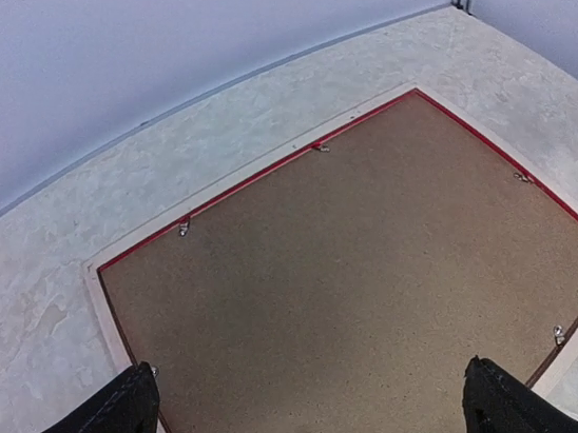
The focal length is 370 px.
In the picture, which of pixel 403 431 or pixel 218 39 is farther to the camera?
pixel 218 39

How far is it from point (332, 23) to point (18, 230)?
540mm

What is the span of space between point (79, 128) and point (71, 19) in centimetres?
14.8

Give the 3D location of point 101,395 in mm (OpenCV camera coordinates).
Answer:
(-46, 44, 76)

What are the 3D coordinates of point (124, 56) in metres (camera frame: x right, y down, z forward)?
(-0.203, -0.194, 0.399)

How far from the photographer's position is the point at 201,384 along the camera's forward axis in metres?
0.27

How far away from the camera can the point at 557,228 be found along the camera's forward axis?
30.7cm

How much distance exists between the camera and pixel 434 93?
43.1 centimetres

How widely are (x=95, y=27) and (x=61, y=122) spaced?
130mm

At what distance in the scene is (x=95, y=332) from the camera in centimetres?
30.3

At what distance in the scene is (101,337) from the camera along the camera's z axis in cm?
29.9

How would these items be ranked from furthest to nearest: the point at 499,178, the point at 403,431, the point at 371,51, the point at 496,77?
the point at 371,51, the point at 496,77, the point at 499,178, the point at 403,431

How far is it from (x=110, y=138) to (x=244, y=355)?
0.35m

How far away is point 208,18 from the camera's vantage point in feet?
1.39

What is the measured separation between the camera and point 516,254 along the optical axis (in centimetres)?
30.0

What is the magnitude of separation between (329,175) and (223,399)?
23.5 centimetres

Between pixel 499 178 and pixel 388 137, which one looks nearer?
pixel 499 178

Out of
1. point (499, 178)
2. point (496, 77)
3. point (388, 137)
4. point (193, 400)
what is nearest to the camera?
point (193, 400)

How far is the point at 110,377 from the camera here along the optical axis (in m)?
0.28

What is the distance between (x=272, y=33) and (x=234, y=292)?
0.37 metres

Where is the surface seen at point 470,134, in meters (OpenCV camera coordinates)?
(0.210, -0.094, 0.388)

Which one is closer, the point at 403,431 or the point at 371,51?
the point at 403,431

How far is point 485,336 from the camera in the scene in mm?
263
